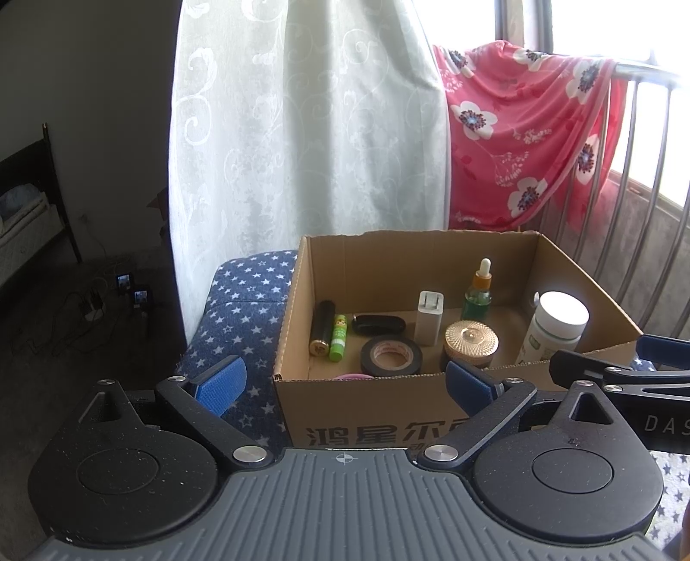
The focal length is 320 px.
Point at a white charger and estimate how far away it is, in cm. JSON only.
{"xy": [429, 312], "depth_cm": 34.0}
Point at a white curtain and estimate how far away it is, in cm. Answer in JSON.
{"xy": [301, 130], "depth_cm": 83.7}
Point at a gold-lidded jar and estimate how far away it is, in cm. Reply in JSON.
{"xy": [471, 341], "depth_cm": 30.3}
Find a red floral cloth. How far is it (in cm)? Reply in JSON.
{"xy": [526, 130], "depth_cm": 107.6}
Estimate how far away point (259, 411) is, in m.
0.290
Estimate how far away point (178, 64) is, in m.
0.303
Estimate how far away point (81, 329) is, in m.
1.089
